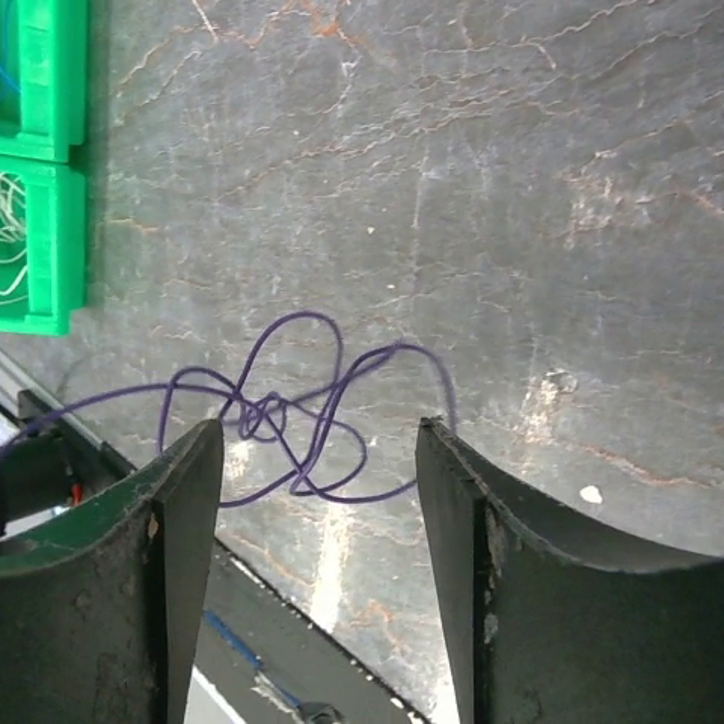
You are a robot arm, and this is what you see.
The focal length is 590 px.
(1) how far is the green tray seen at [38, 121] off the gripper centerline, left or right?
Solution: Estimate: 17.3 cm to the left.
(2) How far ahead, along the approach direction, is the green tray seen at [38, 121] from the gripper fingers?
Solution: About 26.9 cm.
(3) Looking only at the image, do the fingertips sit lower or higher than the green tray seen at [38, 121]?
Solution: In the image, the fingertips appear lower than the green tray seen at [38, 121].
